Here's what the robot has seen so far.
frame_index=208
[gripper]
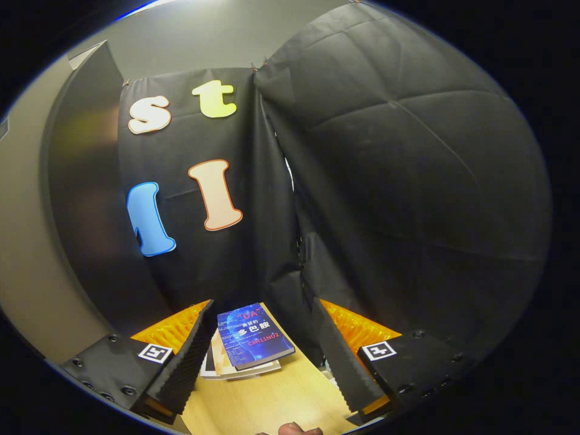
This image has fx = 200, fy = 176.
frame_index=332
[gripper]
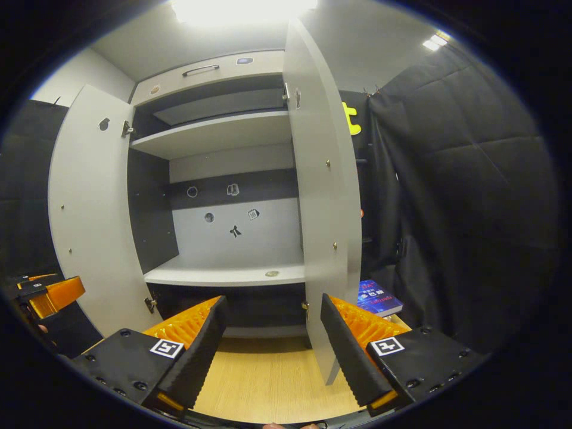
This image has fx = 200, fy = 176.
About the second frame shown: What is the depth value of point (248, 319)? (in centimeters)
58.2cm.
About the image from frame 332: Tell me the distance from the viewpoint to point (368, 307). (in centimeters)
53.3cm.
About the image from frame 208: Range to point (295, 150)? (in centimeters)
70.4cm.
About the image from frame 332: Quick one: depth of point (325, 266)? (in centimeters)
25.0cm.
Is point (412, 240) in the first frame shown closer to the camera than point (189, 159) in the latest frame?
Yep.
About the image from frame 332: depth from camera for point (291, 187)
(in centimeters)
66.0cm.
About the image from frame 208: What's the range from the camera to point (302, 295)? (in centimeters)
84.5cm.
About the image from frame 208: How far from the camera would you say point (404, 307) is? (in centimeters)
44.5cm.
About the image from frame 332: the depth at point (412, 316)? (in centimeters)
72.9cm.
